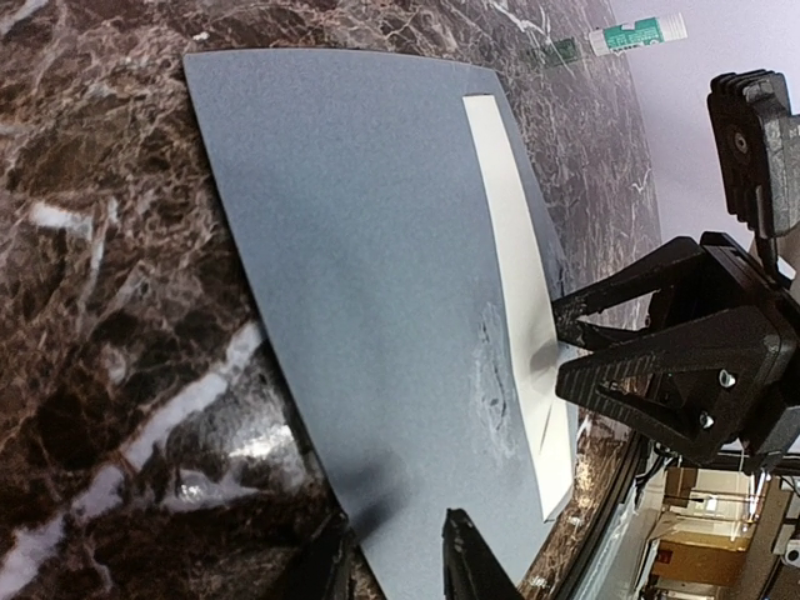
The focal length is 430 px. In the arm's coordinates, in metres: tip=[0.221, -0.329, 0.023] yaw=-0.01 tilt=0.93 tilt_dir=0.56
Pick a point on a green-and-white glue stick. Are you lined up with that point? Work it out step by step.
Green-and-white glue stick: at (656, 30)
Spot straight below the gripper: (367, 516)
Offset right in the image ≈ 0.270 m
Offset up in the image ≈ 0.282 m
Image right, in the arm's axes = (cos(yaw), sin(yaw)) = (cos(-0.01), sin(-0.01)) = (1.000, -0.010)
Image up, in the arm's axes = (-sin(yaw), cos(yaw)) = (0.010, 1.000)
Move = offset right × image right + offset up × image up = 0.270 × (1.000, -0.010) + 0.282 × (0.010, 1.000) = (0.273, 0.279) m
Target = tip + move = (0.221, -0.329) + (0.273, 0.279) = (0.494, -0.050) m
Distance to move = √(0.273² + 0.279²) = 0.390 m
Lined up (within 0.02 m)? 0.390 ≥ 0.02, so no
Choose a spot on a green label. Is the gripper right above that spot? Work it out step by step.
Green label: at (626, 36)
Spot straight below the gripper: (367, 516)
Offset right in the image ≈ 0.270 m
Offset up in the image ≈ 0.283 m
Image right, in the arm's axes = (cos(yaw), sin(yaw)) = (cos(-0.01), sin(-0.01)) = (1.000, -0.010)
Image up, in the arm's axes = (-sin(yaw), cos(yaw)) = (0.010, 1.000)
Move = offset right × image right + offset up × image up = 0.270 × (1.000, -0.010) + 0.283 × (0.010, 1.000) = (0.273, 0.280) m
Target = tip + move = (0.221, -0.329) + (0.273, 0.280) = (0.494, -0.049) m
Distance to move = √(0.273² + 0.280²) = 0.391 m
Lined up (within 0.02 m)? 0.391 ≥ 0.02, so no
